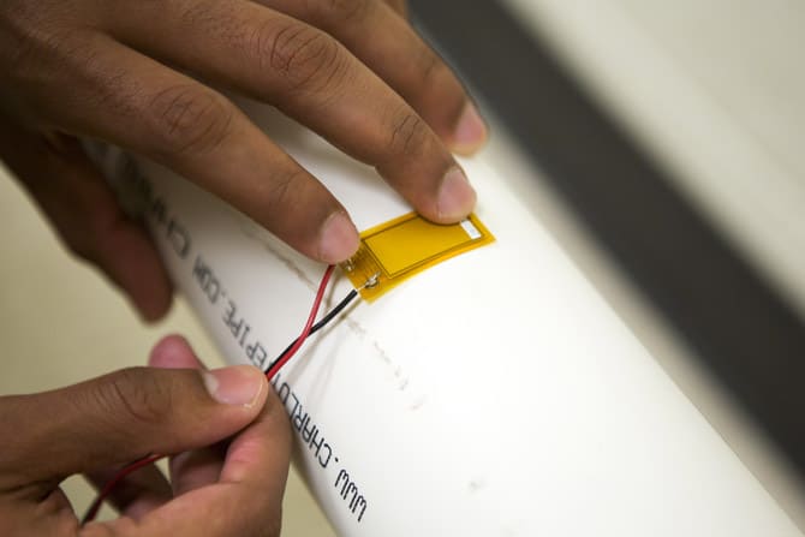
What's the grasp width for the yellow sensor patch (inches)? 0.5 in
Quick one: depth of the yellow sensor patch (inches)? 10.5 in
